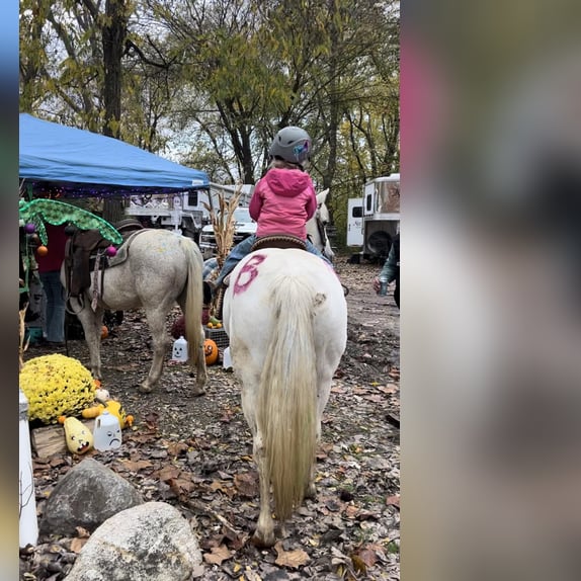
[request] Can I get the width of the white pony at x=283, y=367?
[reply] About 0.44 meters.
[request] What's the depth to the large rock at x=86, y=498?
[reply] About 2.69 meters.
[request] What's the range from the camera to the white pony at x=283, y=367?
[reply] About 2.47 meters.
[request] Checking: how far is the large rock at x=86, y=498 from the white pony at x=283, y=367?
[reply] About 1.09 meters.
